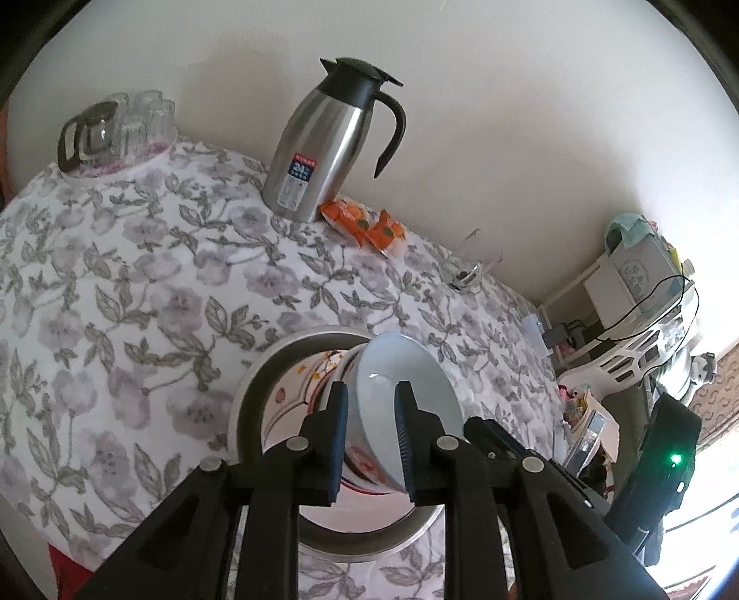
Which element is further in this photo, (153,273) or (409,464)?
(153,273)

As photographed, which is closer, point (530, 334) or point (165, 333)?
point (165, 333)

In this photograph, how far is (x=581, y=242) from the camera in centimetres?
60.6

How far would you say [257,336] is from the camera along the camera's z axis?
0.308 m

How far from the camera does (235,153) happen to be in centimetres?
46.7

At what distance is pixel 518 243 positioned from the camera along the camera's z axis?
2.098 feet

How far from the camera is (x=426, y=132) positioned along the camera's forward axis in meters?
0.459

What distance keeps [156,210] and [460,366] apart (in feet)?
1.787

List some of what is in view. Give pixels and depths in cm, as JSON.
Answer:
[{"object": "round metal basin", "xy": [252, 397], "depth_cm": 21.5}, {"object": "pale blue bowl", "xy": [428, 385], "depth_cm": 22.1}]

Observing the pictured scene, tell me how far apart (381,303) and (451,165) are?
0.339m

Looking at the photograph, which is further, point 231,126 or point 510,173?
point 510,173

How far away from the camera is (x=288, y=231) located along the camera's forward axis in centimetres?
42.2

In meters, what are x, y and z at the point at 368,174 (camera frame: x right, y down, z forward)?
(0.001, -0.298, 0.539)

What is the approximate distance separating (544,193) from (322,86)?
530 millimetres

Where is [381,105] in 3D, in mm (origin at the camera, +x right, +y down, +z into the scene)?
(25, -395, 420)

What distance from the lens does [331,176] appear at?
38.9 cm

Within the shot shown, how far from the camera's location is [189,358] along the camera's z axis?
10.02 inches

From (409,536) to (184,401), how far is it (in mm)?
255
